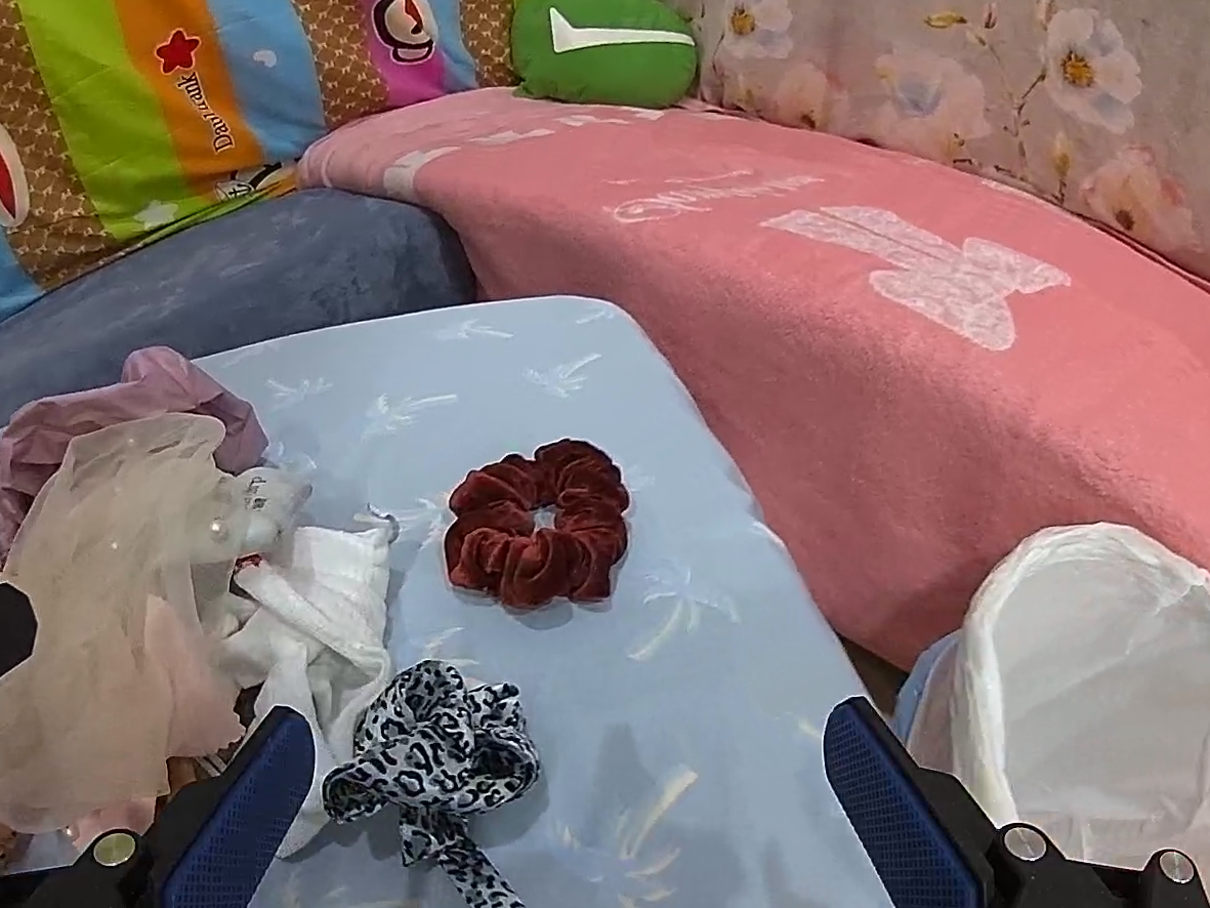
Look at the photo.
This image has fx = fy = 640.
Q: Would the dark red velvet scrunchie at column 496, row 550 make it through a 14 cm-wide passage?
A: yes
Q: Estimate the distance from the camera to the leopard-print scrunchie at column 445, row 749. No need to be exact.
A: It's roughly 16 cm from the lens.
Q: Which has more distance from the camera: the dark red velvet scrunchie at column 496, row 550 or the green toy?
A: Farther: the green toy
